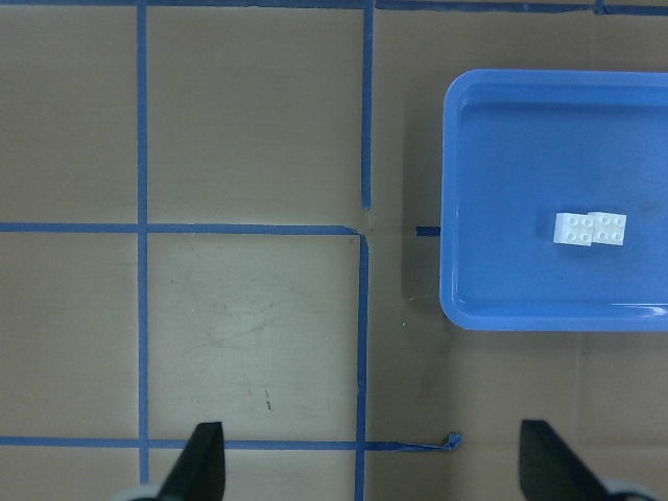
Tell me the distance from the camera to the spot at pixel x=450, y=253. Close to 49 cm.
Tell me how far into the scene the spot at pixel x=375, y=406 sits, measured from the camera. I'd say 53 cm.
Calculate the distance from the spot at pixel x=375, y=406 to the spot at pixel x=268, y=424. 12 cm
